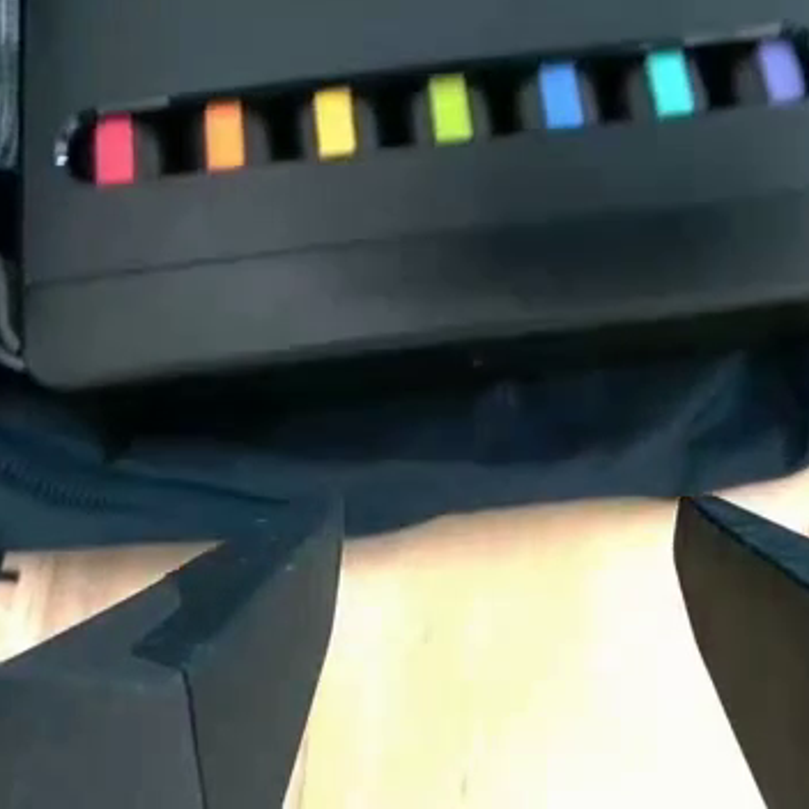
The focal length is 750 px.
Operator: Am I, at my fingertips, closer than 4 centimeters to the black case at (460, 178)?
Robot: no
